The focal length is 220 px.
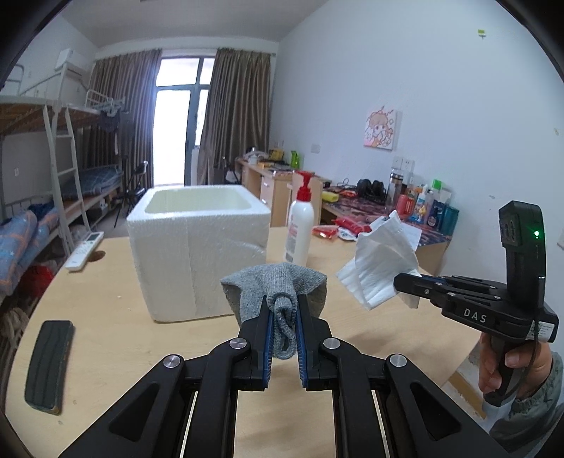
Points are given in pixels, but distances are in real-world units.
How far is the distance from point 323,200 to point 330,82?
1575mm

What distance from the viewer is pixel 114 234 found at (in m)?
1.976

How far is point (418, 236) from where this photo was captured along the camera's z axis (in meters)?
0.770

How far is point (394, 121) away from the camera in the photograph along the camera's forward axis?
1150mm

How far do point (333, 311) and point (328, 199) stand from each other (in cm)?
79.7

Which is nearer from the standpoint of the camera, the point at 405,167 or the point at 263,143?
the point at 405,167

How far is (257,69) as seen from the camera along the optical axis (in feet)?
9.167

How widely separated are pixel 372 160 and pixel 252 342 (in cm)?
163.8

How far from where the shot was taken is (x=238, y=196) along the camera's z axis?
0.349 meters

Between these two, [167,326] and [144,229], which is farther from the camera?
[167,326]

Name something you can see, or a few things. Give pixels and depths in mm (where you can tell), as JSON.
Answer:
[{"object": "grey knitted sock", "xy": [279, 287], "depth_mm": 110}, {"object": "open white foam box", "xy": [197, 247], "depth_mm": 243}, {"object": "remote", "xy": [85, 250]}]

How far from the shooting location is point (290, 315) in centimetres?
10.6

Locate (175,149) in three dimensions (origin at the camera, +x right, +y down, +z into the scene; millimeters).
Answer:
(-1836, -1628, 3106)

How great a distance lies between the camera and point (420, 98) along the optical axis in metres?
0.911

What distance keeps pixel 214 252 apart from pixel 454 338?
438mm

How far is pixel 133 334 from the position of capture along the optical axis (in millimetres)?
236

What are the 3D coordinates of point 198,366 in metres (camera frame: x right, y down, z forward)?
(-0.031, 0.044, 0.066)

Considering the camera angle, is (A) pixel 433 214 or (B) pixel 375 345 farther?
(A) pixel 433 214
